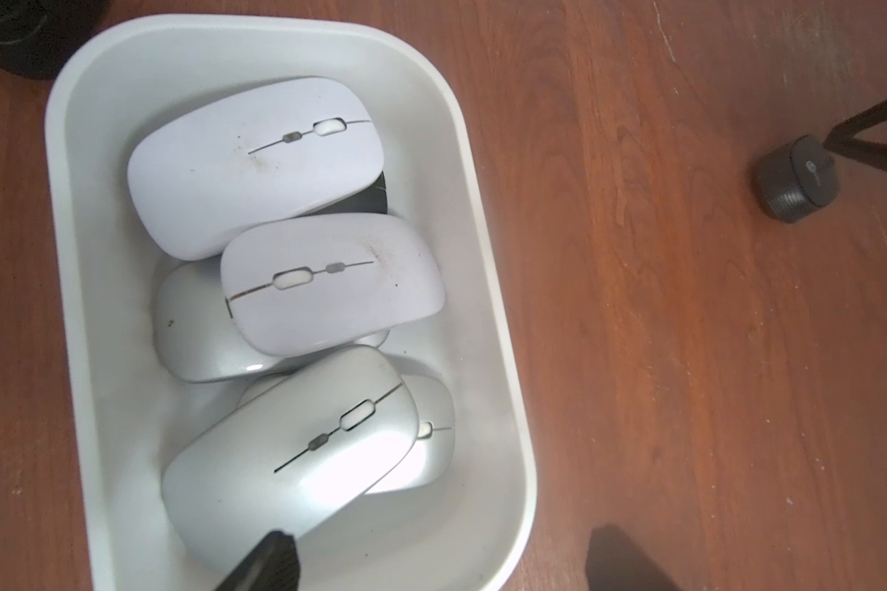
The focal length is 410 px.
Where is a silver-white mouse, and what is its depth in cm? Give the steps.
Location: (310, 443)
Edge pixels: (176, 529), (406, 388)
Apparent size = sqrt((406 - 176)^2 + (529 - 388)^2) = 270 px
Real size: about 11.2 cm
Depth = focal length * real size / apparent size = 410 * 11.2 / 270 = 17.0 cm
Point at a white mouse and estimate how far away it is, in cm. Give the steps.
Location: (277, 150)
Edge pixels: (138, 211), (366, 111)
Apparent size = sqrt((366 - 138)^2 + (211 - 111)^2) = 249 px
Real size: about 10.8 cm
Depth = focal length * real size / apparent size = 410 * 10.8 / 249 = 17.8 cm
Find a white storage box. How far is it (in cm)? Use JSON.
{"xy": [408, 561], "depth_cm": 20.0}
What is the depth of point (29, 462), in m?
0.182
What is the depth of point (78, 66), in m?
0.152
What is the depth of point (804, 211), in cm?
33.5
